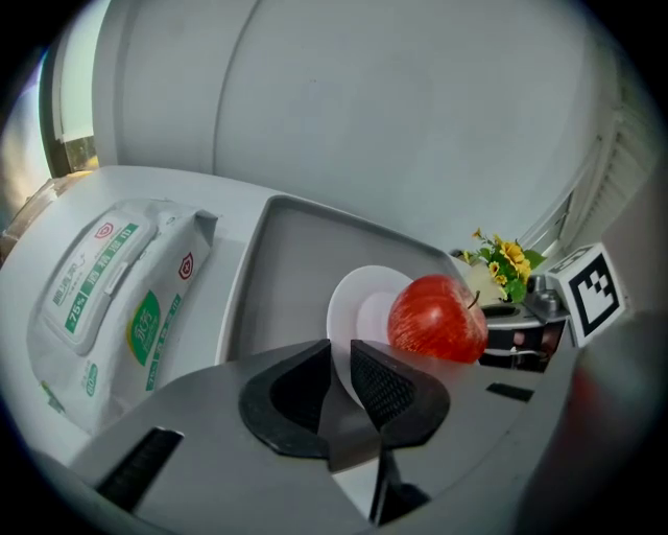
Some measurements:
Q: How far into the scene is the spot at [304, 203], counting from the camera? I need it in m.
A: The distance from the camera to the spot at [304, 203] is 0.205 m.
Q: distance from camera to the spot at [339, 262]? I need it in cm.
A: Along the camera's viewing axis, the spot at [339, 262] is 18.0 cm out.
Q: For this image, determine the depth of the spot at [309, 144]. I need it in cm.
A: The spot at [309, 144] sits 28.8 cm from the camera.
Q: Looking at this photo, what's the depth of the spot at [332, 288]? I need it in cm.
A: The distance from the camera to the spot at [332, 288] is 15.4 cm.
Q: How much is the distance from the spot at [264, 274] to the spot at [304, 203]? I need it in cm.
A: A straight line from the spot at [264, 274] to the spot at [304, 203] would be 12.0 cm long.
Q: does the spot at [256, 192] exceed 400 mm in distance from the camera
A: No
